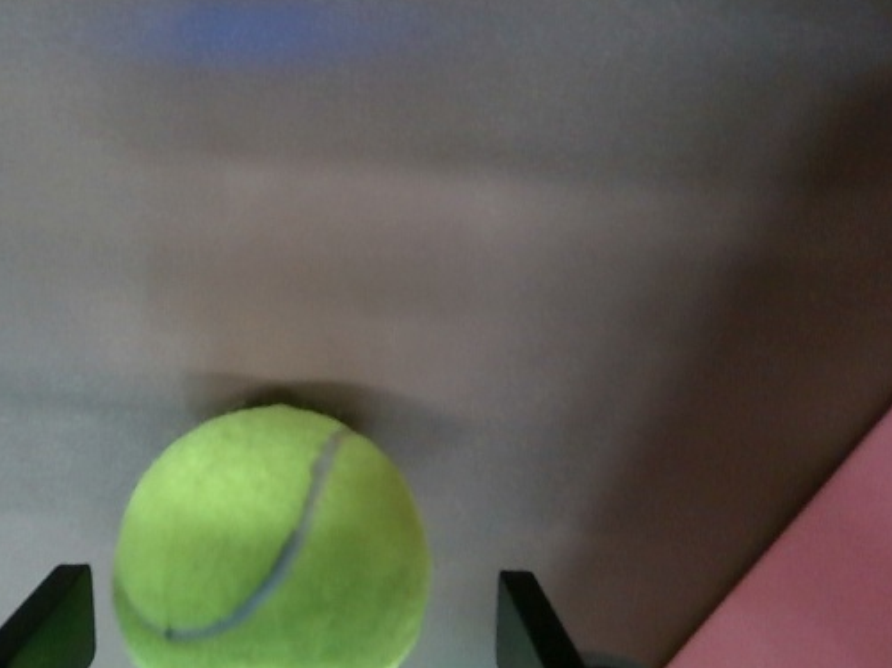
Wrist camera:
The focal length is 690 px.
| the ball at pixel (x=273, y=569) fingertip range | 5 centimeters. |
